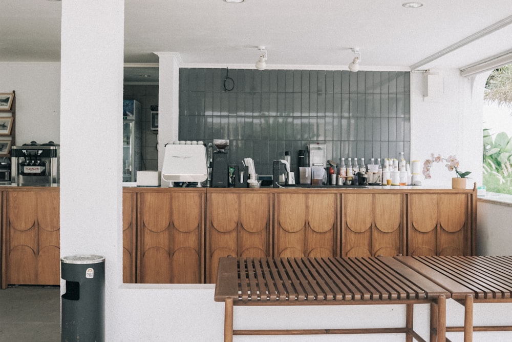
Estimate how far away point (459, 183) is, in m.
4.03
